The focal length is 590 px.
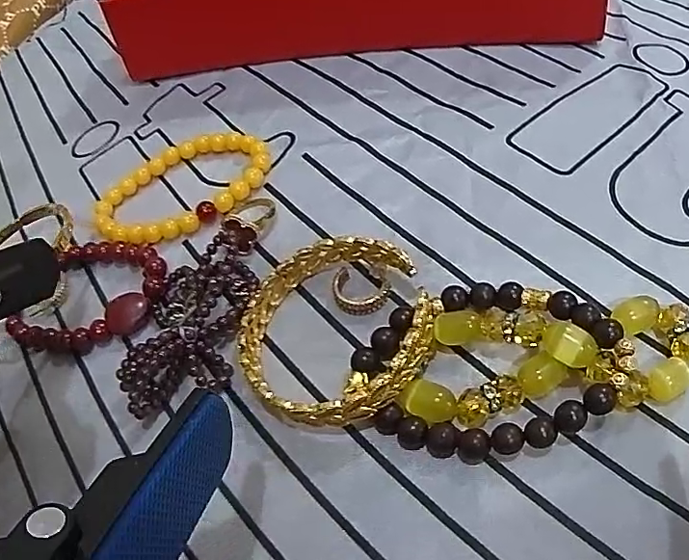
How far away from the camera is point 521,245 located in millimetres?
179

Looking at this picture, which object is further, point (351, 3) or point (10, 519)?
point (351, 3)

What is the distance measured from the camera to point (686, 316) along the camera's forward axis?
144mm

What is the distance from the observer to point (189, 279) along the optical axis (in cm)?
18.7

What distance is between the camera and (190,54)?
0.905 ft

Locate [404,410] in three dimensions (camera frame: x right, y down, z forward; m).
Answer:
(0.015, 0.033, 0.150)

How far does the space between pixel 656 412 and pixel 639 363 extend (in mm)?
15

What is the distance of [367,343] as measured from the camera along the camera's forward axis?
0.17 meters

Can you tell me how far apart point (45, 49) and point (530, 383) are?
380mm

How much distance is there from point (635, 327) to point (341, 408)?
81mm

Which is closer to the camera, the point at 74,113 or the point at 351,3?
the point at 351,3

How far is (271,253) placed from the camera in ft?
0.66

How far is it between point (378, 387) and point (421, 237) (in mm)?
62

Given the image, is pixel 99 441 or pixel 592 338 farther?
pixel 99 441

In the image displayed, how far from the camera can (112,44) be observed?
1.106 ft

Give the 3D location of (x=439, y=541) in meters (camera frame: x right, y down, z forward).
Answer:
(0.020, 0.062, 0.131)

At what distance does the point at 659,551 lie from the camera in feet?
0.38

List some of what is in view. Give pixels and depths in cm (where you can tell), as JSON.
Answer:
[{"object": "gold chain bracelet", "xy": [276, 294]}, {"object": "empty red box", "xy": [364, 5], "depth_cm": 24.2}]
